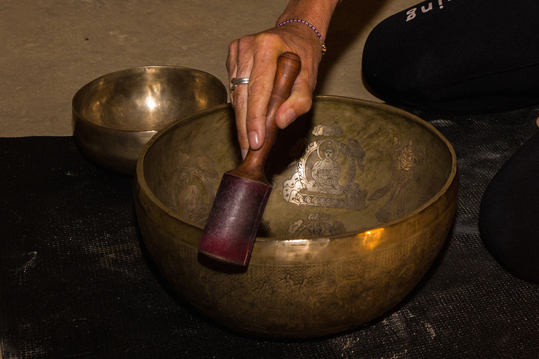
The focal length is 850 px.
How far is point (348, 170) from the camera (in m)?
1.074
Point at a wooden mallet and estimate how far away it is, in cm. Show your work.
Position in the image: (247, 183)
Opposite edges: (219, 259), (294, 54)
Size in pixels = sqrt((294 - 219)^2 + (259 - 54)^2) = 218 px
True size ≈ 20.2 cm
Distance = focal length * true size / size in pixels = 850 * 20.2 / 218 = 78.8 cm
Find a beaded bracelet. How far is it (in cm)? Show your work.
Position in the image: (310, 26)
Opposite edges: (287, 20), (326, 49)
Size in pixels = sqrt((326 - 287)^2 + (49 - 20)^2) = 49 px
True size ≈ 5.8 cm
Distance = focal length * true size / size in pixels = 850 * 5.8 / 49 = 100.6 cm
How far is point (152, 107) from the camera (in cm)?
133.5
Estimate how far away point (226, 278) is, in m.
0.785
